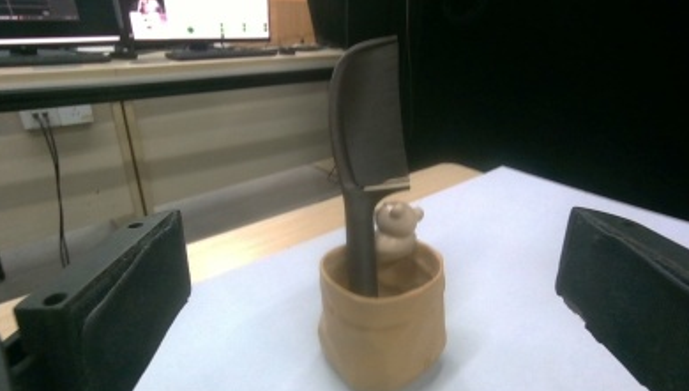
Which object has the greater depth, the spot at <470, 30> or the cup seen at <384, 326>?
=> The spot at <470, 30>.
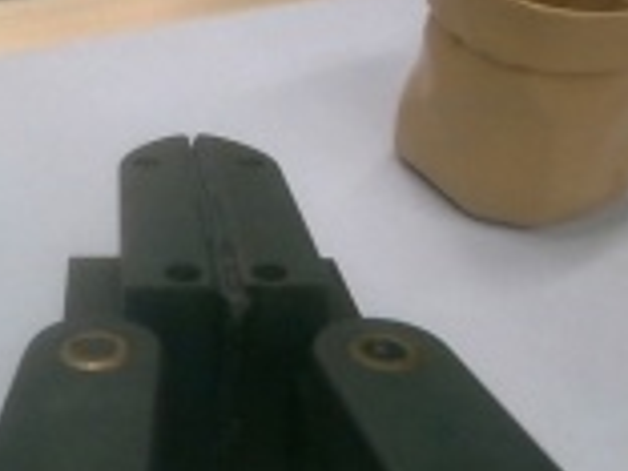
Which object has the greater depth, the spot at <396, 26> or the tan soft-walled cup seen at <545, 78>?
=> The spot at <396, 26>.
